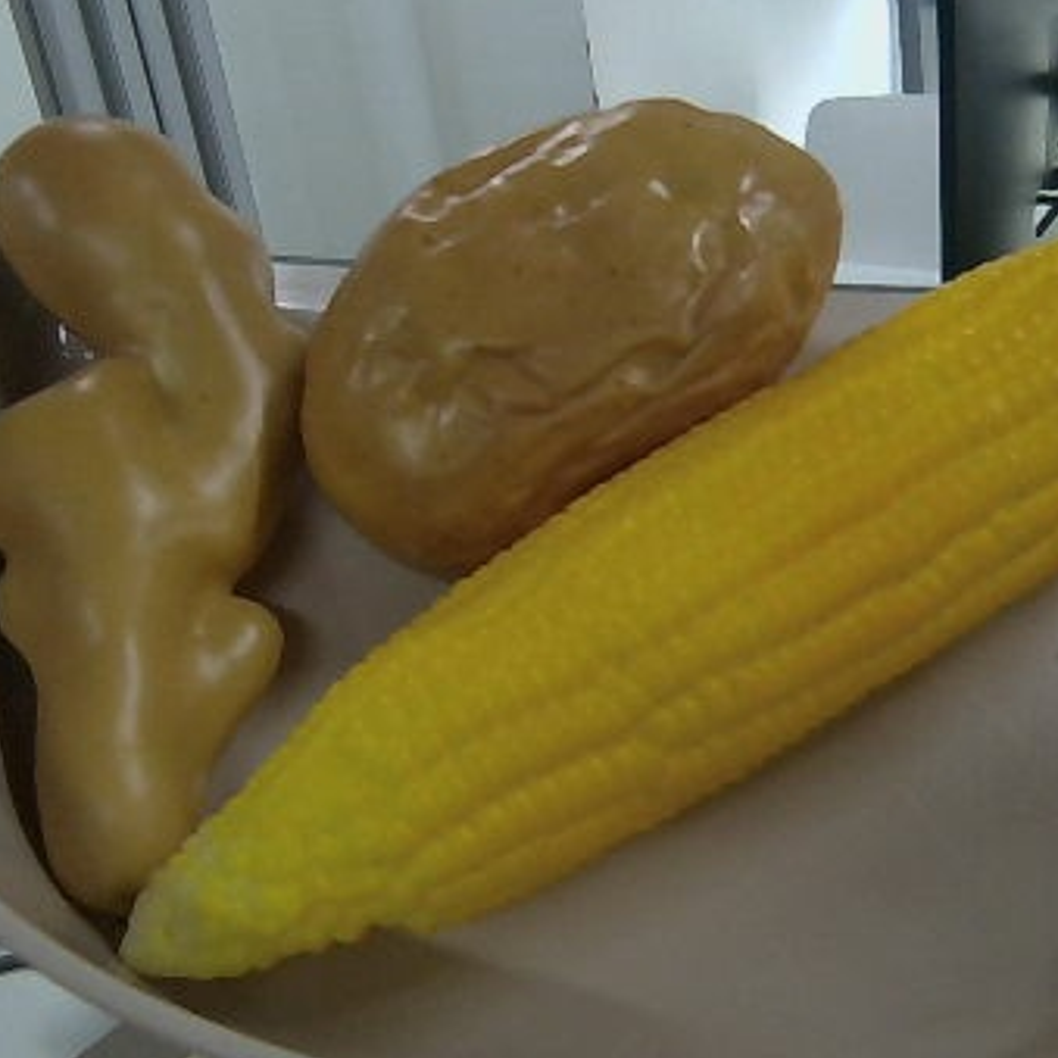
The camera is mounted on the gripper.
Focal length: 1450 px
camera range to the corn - 17 cm
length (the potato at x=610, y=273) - 8 cm
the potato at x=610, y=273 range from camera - 18 cm
